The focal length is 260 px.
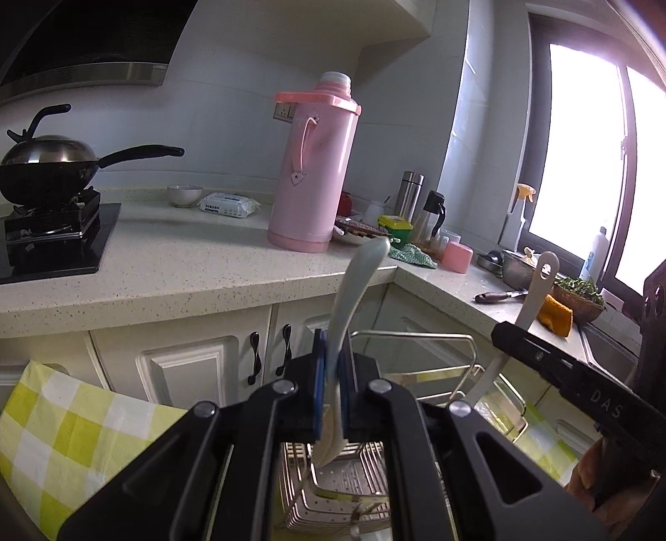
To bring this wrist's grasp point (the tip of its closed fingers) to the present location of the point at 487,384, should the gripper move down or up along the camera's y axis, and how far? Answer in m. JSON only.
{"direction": "down", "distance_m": 0.039}

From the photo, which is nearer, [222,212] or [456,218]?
[222,212]

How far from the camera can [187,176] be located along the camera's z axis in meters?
0.704

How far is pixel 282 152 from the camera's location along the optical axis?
888 millimetres

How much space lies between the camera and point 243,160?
0.802 meters

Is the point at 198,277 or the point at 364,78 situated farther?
the point at 364,78

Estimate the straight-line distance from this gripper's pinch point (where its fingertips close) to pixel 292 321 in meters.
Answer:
0.337

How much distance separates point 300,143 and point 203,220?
30.6cm

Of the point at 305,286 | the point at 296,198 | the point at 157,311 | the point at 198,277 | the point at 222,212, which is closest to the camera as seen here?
the point at 157,311

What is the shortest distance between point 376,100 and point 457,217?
56.0 cm

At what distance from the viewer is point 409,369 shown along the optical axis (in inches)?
22.81

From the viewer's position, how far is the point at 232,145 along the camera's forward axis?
0.751 meters

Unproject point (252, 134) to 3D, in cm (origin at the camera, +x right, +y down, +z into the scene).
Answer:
(-27.8, -49.1, 77.7)

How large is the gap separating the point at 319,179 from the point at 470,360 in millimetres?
475

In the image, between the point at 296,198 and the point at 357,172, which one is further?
the point at 357,172

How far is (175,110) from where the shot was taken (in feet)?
1.857

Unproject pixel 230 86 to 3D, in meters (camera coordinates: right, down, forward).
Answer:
(-0.338, -0.623, 0.636)

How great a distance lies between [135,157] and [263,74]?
62.7 centimetres

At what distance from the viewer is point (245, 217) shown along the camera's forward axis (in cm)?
65.1

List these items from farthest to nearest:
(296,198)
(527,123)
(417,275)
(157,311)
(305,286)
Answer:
(527,123), (417,275), (296,198), (305,286), (157,311)

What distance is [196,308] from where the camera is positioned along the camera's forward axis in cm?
28.7

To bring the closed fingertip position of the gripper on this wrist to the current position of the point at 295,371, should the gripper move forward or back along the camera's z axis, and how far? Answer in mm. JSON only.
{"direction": "back", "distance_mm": 39}

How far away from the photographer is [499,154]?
2.647 ft

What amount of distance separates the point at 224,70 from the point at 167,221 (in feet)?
1.843

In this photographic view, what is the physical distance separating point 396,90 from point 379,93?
8.0 cm

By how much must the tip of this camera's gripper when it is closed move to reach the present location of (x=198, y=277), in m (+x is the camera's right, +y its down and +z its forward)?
(-0.176, -0.030, 0.176)

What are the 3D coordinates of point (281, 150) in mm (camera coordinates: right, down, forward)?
(-191, -468, 880)
